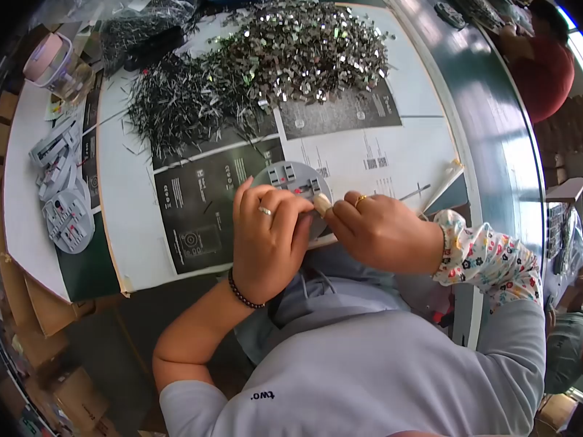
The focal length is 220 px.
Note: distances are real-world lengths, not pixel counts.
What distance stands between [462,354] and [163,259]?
1.231 ft

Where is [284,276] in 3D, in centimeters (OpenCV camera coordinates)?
(-0.7, 6.2, 23.3)

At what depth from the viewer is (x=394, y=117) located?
292 millimetres

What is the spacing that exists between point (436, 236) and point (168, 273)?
341 mm

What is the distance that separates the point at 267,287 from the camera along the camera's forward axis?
0.751 feet

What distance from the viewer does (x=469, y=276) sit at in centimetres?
19.0

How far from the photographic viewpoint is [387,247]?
19.9 cm

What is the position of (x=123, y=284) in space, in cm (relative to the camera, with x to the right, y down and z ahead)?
(-26.0, 9.6, 26.1)

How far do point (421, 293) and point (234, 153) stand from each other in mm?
1581

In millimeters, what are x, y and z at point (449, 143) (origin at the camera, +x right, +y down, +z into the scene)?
(271, -135, 299)

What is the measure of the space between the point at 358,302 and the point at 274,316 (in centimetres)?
15.6

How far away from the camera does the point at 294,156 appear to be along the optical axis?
28.4cm

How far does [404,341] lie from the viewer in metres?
0.17

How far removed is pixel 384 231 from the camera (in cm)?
19.7

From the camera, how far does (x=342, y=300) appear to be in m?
0.37

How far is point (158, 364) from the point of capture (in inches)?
9.04
